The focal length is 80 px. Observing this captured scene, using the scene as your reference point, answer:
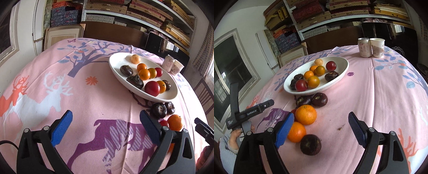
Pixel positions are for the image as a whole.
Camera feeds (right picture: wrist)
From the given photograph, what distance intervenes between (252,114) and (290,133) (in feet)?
0.342

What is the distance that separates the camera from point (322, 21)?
2.761 ft

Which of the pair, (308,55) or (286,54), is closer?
(308,55)

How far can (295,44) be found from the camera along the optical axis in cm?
124.7

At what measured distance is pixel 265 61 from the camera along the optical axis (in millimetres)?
1163

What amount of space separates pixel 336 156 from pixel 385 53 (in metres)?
0.456

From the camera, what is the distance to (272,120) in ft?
0.734

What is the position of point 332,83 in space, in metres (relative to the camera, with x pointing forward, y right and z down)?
(0.207, 0.026, -0.019)

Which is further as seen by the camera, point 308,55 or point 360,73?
point 308,55

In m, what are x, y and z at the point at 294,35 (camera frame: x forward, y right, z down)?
(1.141, -0.473, -0.961)

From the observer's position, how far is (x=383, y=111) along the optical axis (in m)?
0.130

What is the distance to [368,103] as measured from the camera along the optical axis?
16.2 cm

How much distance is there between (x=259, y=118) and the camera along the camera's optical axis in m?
0.253

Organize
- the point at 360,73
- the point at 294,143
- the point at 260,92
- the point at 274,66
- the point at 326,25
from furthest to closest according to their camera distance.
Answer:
the point at 274,66, the point at 326,25, the point at 260,92, the point at 360,73, the point at 294,143

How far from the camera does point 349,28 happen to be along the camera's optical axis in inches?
31.58

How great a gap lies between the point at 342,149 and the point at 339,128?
0.150 feet

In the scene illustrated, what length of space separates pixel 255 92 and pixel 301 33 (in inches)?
47.13
